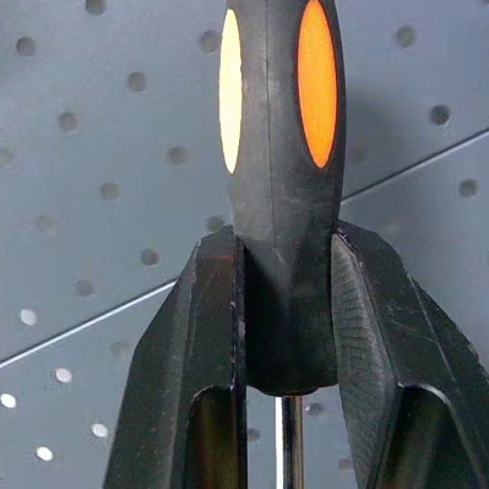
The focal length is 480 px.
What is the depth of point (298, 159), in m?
0.083
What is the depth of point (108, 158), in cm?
16.2
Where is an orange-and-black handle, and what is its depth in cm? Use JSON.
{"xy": [280, 158], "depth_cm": 8.3}
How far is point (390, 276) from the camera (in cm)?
7.4
